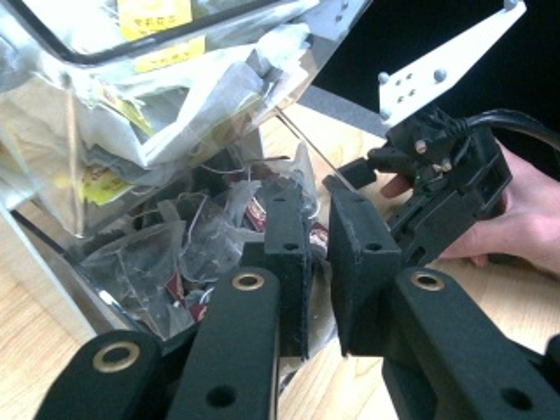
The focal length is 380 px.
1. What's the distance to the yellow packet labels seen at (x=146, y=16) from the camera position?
14.7 cm.
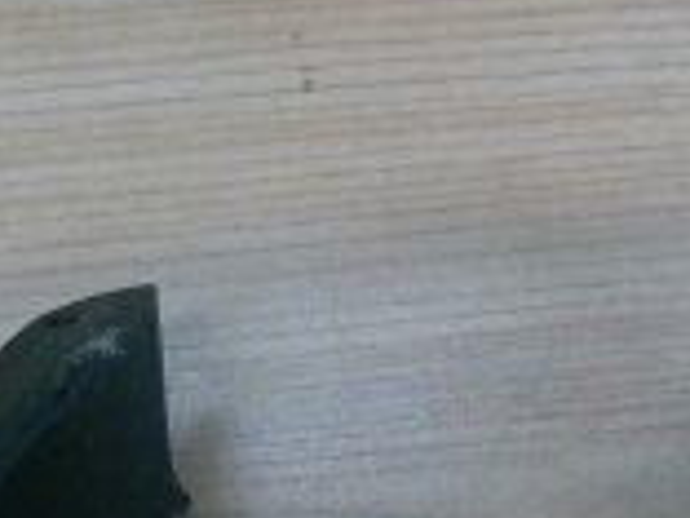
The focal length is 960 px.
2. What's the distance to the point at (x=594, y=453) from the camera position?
10.4 cm.
